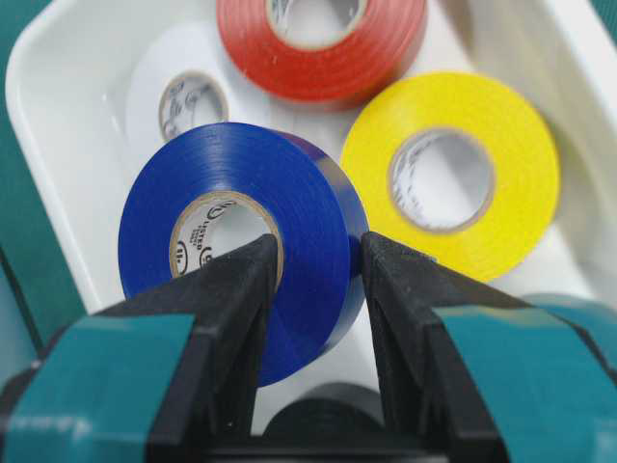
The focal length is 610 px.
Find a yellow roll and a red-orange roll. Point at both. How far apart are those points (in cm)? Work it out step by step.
Yellow roll: at (468, 103), depth ≈ 19.7 cm
Red-orange roll: at (345, 72), depth ≈ 20.4 cm
Offset in the image plane ≈ 4.0 cm
Depth offset = 20.4 − 19.7 = 0.7 cm
Distance = √(offset in the image plane² + depth offset²) = √(4.0² + 0.7²) = 4.1 cm
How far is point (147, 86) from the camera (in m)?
0.257
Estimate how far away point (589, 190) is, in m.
0.201
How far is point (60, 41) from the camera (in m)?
0.262
